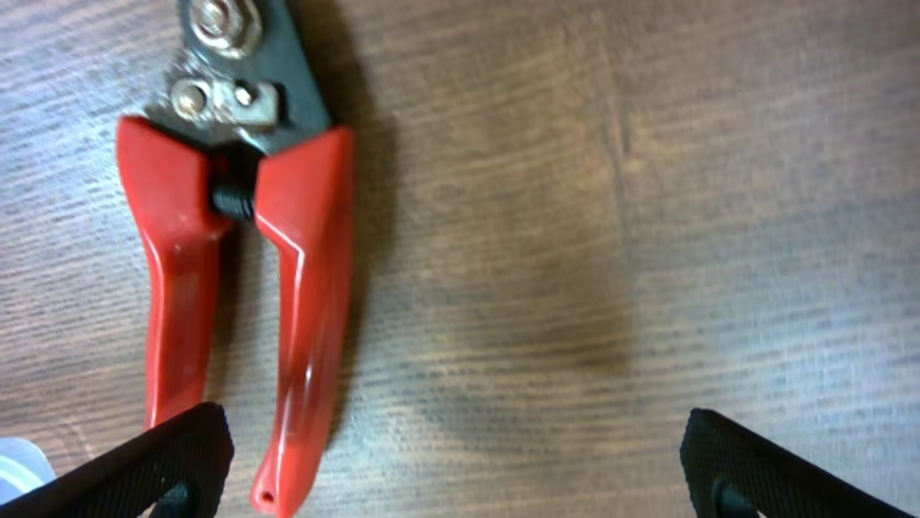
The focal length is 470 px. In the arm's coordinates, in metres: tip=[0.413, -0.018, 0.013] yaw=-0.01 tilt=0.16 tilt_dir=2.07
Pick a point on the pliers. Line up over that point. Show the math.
Pliers: pixel (237, 108)
Spot straight below the gripper: (463, 366)
Error right in the picture: about -0.046 m
Error up in the picture: about 0.063 m
Picture right, in the arm's axes = (cos(yaw), sin(yaw)) = (cos(-0.01), sin(-0.01)) = (1.000, -0.010)
Picture up, in the arm's axes = (-sin(yaw), cos(yaw)) = (0.010, 1.000)
Move = error right * picture right + error up * picture up = -0.046 * (1.000, -0.010) + 0.063 * (0.010, 1.000) = (-0.045, 0.063) m
Goal = tip + move = (0.413, -0.018) + (-0.045, 0.063) = (0.368, 0.045) m
Length of the move = sqrt((-0.045)^2 + 0.063^2) = 0.077 m
Lined up already (within 0.02 m)? 0.077 >= 0.02, so no
